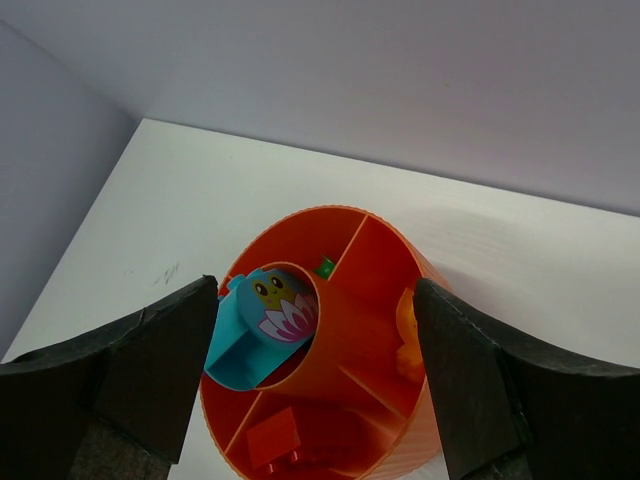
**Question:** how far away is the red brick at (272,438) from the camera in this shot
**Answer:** 7.5 inches

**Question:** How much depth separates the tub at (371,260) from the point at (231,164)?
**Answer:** 8.8 inches

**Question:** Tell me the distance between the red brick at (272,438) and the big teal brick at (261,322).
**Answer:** 2.9 inches

